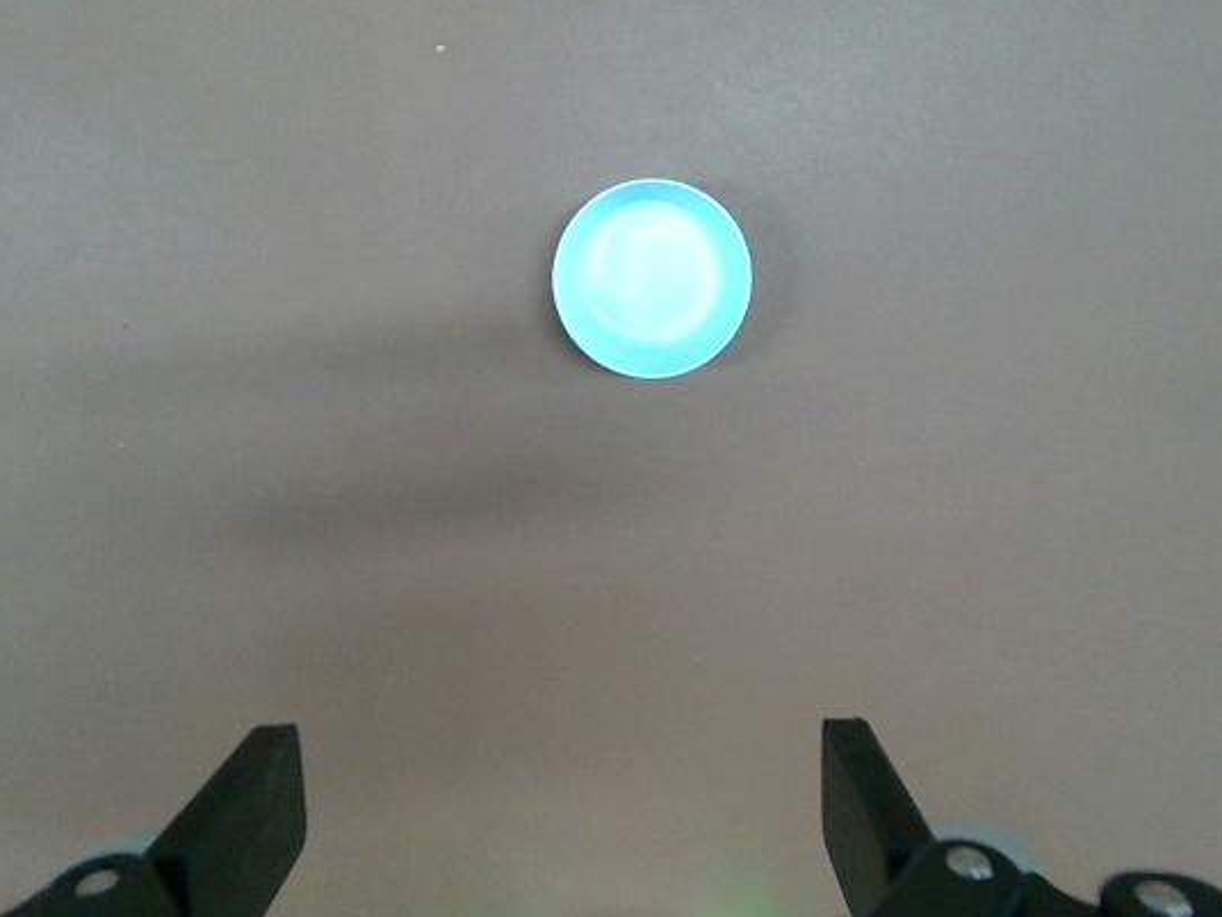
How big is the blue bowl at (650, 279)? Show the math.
True size ≈ 12.5 cm
Edge pixels: (550, 278), (751, 278)
Size in pixels = 751 − 550 = 201 px
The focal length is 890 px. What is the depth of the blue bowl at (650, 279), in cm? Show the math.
Depth = focal length × true size / size in pixels = 890 × 12.5 / 201 = 55.3 cm
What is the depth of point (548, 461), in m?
0.602
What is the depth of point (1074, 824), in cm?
65.9
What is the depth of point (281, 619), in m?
0.628
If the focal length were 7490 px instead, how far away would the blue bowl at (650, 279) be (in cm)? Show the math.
Depth = focal length × true size / size in pixels = 7490 × 12.5 / 201 = 465.8 cm
